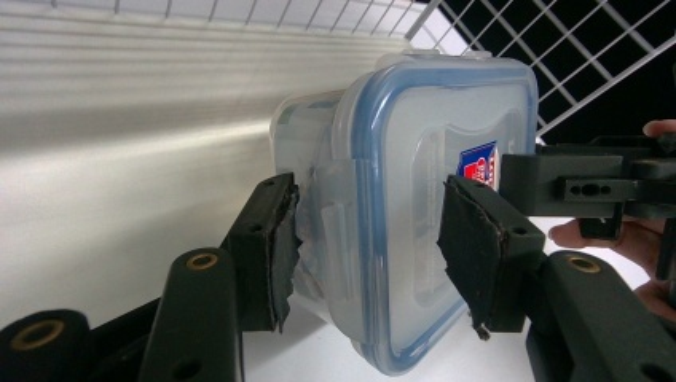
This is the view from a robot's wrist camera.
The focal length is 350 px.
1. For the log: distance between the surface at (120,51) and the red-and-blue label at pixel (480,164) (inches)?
Approximately 7 in
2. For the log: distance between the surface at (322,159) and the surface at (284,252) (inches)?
Approximately 1 in
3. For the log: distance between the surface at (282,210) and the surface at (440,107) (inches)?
Approximately 2 in
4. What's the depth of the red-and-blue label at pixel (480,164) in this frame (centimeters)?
Approximately 14 cm
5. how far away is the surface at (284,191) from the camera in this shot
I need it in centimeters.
Approximately 9 cm
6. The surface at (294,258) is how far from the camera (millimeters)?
Approximately 94 mm
